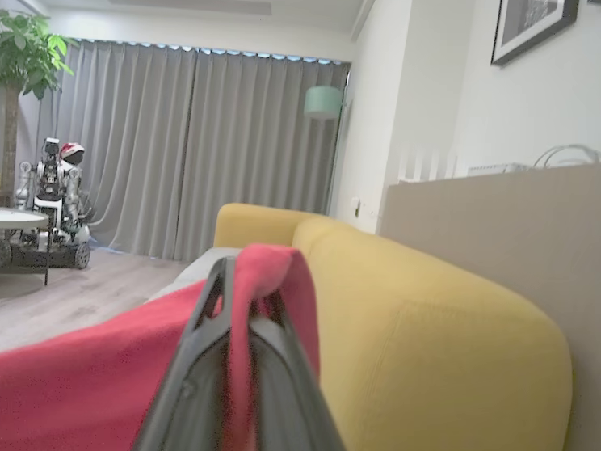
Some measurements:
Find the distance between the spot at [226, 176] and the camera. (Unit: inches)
151.4

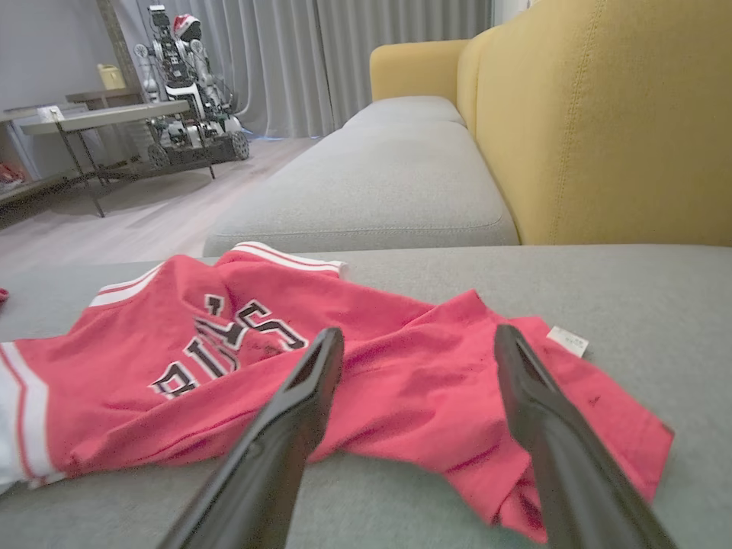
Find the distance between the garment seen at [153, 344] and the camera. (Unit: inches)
11.2

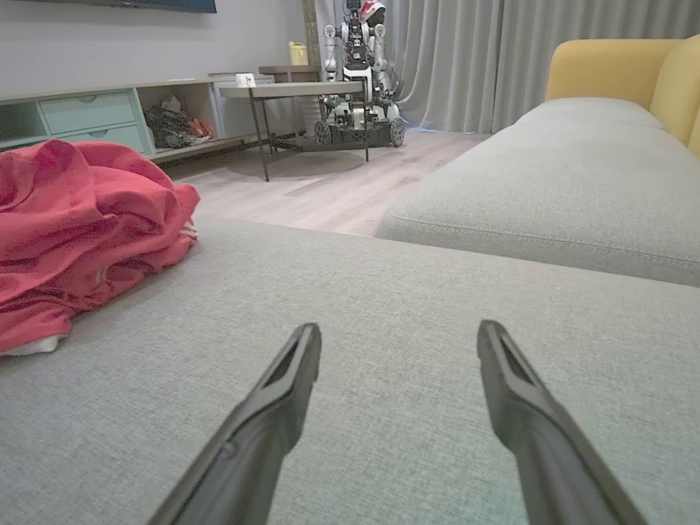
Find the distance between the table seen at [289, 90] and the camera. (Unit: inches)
81.6

